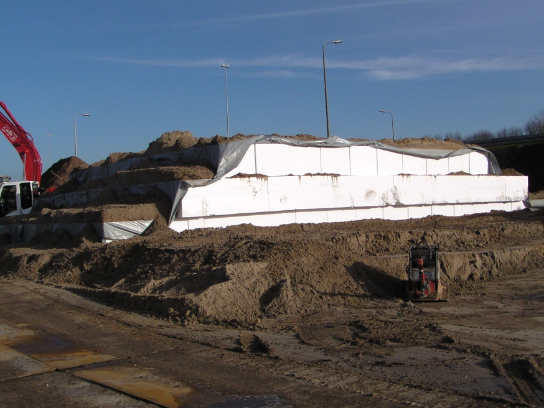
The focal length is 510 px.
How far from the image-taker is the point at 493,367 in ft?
21.5

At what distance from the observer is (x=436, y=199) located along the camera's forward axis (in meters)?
23.1

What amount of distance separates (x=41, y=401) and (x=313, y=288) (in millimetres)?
6208

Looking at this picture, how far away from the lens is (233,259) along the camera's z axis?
37.5ft

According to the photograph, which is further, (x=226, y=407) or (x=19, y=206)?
(x=19, y=206)

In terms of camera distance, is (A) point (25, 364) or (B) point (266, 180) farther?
(B) point (266, 180)

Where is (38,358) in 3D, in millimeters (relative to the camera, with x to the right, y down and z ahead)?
(-3363, 2225, 7372)

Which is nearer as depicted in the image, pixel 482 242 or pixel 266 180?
pixel 482 242

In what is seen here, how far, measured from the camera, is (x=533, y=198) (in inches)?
1139

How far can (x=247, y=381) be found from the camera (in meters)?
6.21

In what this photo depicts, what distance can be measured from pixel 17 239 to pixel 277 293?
50.5 feet

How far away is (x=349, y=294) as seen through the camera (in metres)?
11.0

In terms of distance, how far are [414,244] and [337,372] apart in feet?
26.5

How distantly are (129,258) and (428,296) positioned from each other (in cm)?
790

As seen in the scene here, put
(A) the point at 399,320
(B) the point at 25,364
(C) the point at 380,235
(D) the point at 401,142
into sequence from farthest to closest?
(D) the point at 401,142 → (C) the point at 380,235 → (A) the point at 399,320 → (B) the point at 25,364

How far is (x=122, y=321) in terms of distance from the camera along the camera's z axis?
9669 millimetres

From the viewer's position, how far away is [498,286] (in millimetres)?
12627

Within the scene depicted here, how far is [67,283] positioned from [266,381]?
958 cm

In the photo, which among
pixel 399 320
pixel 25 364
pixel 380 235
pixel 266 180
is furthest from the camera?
pixel 266 180

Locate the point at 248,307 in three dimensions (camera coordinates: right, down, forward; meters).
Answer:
(-0.47, 2.02, 10.01)

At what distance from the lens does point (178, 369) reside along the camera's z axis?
22.0 feet

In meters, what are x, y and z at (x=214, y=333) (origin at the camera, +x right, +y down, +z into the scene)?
(-0.97, 2.19, 8.67)

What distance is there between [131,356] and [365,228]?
11.5 m
